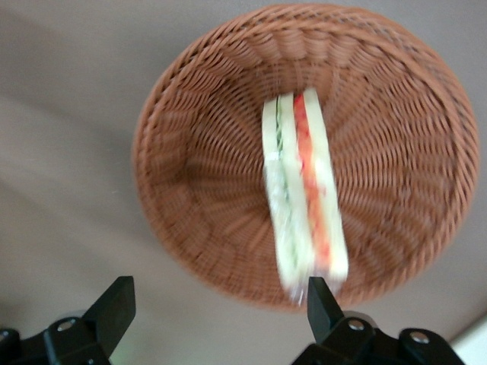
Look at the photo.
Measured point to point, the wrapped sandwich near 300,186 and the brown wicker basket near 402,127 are 0.124 meters apart.
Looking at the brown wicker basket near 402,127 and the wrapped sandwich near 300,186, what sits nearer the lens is the wrapped sandwich.
